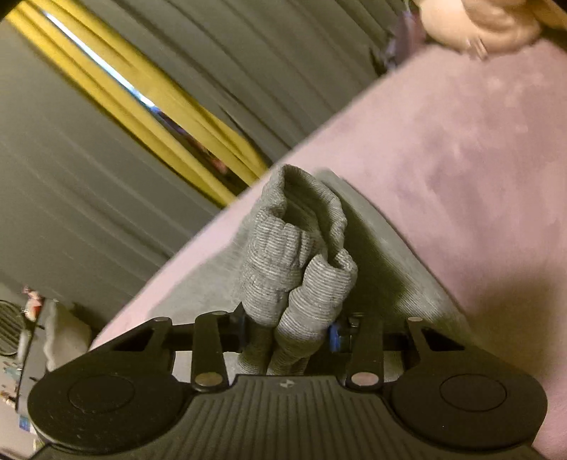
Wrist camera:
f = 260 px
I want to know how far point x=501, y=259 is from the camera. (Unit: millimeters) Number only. 152
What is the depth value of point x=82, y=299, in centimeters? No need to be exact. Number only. 132
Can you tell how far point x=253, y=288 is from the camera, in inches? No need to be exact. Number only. 4
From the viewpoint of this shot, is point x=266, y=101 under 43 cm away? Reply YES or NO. NO
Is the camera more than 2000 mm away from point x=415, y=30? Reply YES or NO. NO
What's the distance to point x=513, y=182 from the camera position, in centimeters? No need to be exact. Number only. 17
